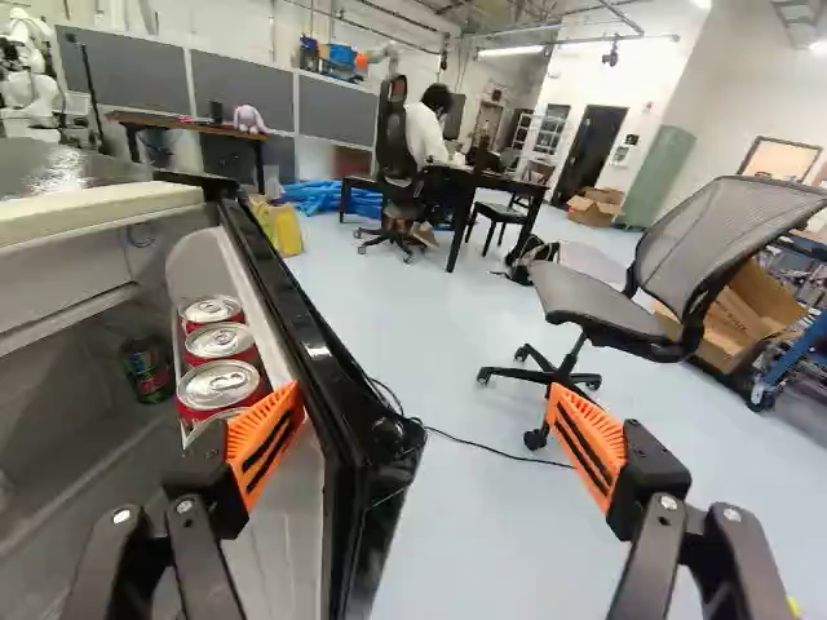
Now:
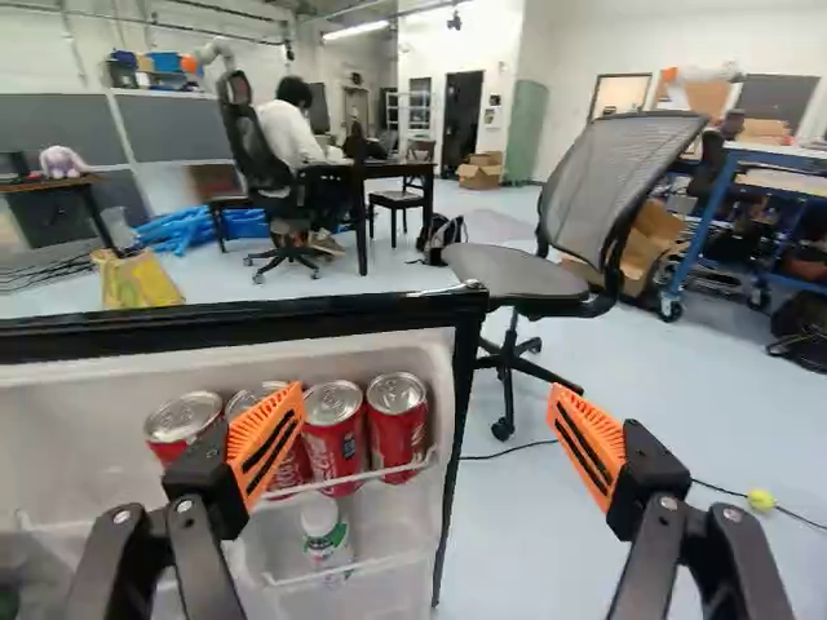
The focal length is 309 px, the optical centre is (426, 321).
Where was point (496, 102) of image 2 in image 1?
[633, 142]
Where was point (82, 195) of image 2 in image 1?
[253, 149]
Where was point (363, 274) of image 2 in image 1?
[449, 271]
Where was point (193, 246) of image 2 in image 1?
[320, 211]
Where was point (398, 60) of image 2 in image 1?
[542, 84]
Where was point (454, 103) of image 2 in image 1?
[586, 135]
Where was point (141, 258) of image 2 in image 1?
[284, 209]
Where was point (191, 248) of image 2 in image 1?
[318, 212]
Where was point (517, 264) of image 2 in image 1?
[597, 292]
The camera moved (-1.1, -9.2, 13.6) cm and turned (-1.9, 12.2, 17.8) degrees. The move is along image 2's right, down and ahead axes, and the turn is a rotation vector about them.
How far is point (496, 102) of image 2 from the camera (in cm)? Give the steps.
In image 1: (633, 142)
Lens distortion: small
Corrected for the turn = (633, 142) rotated by (1.9, -12.2, -17.8) degrees = (494, 104)
Disparity in x = 494 − 496 = -2 px, too small to triangulate
Depth ≈ 572.6 cm
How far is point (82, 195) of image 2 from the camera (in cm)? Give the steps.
In image 1: (253, 149)
Lens distortion: too large to triangulate
Depth ≈ 216.2 cm
